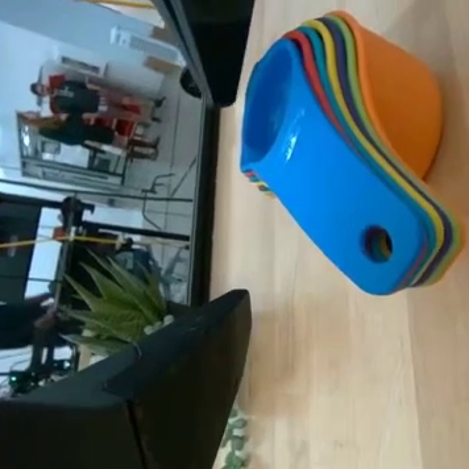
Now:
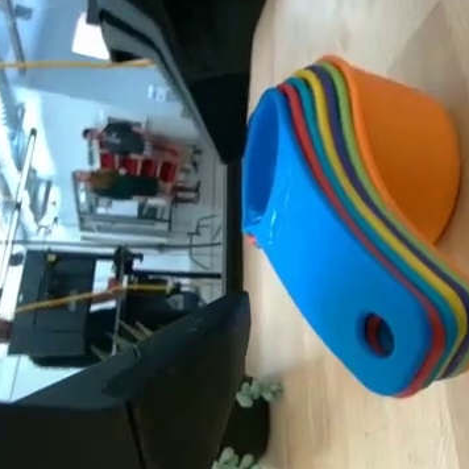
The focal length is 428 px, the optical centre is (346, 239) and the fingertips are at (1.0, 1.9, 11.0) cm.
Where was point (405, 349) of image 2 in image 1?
[400, 255]
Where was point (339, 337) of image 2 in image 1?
[342, 250]
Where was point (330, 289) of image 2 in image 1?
[337, 210]
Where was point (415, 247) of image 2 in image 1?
[408, 178]
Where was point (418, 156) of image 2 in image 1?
[409, 113]
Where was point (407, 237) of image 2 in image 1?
[402, 170]
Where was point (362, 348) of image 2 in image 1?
[364, 256]
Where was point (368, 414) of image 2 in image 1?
[334, 345]
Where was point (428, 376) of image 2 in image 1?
[409, 280]
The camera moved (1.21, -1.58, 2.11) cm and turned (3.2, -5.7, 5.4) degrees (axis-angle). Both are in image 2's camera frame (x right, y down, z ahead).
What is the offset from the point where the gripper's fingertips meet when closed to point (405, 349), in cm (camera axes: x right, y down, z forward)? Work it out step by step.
In image 1: (400, 255)
Lens distortion: small
Without the rotation = (400, 255) rotated by (-3.2, 5.7, -5.4) degrees = (447, 272)
Shift in y = 272 - 349 = -77 px
Pixels from centre = 272 - 239 = 33 px
Depth = (focal length * move down - pixels from centre * move ahead) / shift = (428 * (-1.58) - 33 * 2.11) / (-77) = (-676.24 - 69.63) / (-77) = -745.87 / (-77) = 9.7 cm
Right of the camera = (x - centre x) * depth / focal length = (405 - 346) * 9.7 / 428 = 1.3 cm
Down from the camera = (y - centre y) * depth / focal length = (349 - 239) * 9.7 / 428 = 2.5 cm
Offset = (right, down, depth) - fingertips = (1.3, 2.5, 9.7) - (1.0, 1.9, 11.0) = (0.3, 0.6, -1.3) cm
Is that point where the fingertips would close? yes
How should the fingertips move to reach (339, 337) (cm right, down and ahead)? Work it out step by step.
In image 1: (342, 250)
Lens distortion: small
Without the rotation = (342, 250) rotated by (-3.2, 5.7, -5.4) degrees = (387, 272)
Shift in y = 272 - 337 = -65 px
Pixels from centre = 272 - 239 = 33 px
Depth = (focal length * move down - pixels from centre * move ahead) / shift = (428 * (-1.58) - 33 * 2.11) / (-65) = (-676.24 - 69.63) / (-65) = -745.87 / (-65) = 11.5 cm
Right of the camera = (x - centre x) * depth / focal length = (339 - 346) * 11.5 / 428 = -0.2 cm
Down from the camera = (y - centre y) * depth / focal length = (337 - 239) * 11.5 / 428 = 2.6 cm
Offset = (right, down, depth) - fingertips = (-0.2, 2.6, 11.5) - (1.0, 1.9, 11.0) = (-1.2, 0.7, 0.5) cm
Is that point where the fingertips would close? yes
